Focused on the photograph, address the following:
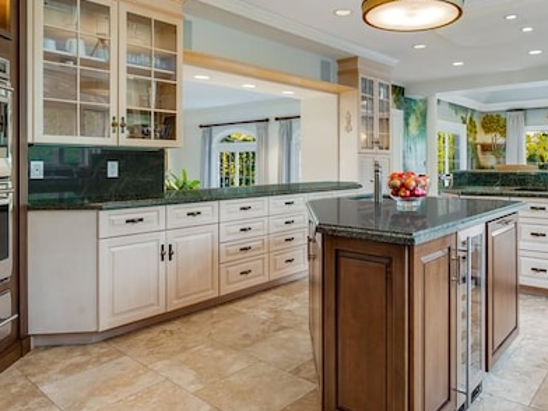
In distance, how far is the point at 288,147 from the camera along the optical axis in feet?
27.9

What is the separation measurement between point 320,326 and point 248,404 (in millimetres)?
636

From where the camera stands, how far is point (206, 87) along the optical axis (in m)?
7.42

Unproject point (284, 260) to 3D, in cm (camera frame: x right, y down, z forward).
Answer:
(12, 54, 444)

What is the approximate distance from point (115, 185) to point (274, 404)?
7.21 feet

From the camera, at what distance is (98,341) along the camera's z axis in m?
3.19

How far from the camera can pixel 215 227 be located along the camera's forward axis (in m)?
3.77

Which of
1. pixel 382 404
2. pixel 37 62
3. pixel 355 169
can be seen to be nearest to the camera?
pixel 382 404

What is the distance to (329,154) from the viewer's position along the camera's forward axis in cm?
574

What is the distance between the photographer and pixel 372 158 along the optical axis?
225 inches

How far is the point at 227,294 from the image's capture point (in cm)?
391

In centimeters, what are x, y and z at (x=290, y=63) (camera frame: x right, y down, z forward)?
(19, -154, 489)

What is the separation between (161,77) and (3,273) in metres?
1.75

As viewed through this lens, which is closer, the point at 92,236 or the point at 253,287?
the point at 92,236

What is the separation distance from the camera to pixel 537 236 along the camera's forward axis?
146 inches

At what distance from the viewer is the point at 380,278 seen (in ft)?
5.40

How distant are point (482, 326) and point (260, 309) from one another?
1965mm

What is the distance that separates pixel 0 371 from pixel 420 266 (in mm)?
2454

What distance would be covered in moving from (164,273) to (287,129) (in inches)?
217

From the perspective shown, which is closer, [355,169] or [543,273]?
[543,273]

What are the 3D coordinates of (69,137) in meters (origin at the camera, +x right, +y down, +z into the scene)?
(-1.35, -0.46, 3.26)

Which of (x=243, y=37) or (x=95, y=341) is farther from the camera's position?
(x=243, y=37)

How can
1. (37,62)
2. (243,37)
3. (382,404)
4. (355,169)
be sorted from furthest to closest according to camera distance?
(355,169), (243,37), (37,62), (382,404)
